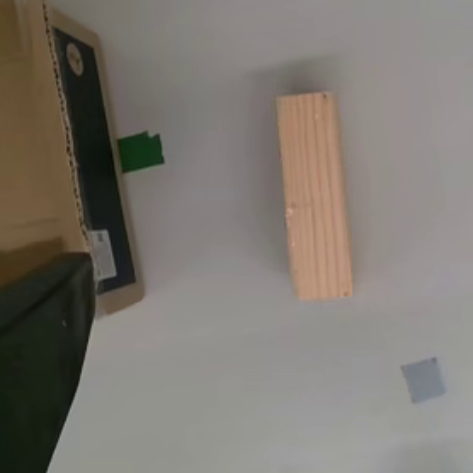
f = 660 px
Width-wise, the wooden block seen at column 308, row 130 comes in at 3.5 centimeters.
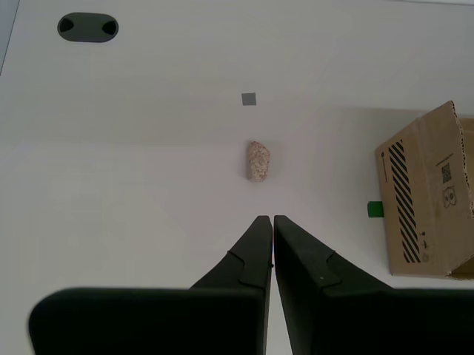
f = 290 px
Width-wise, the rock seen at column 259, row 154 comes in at 3.0 centimeters.
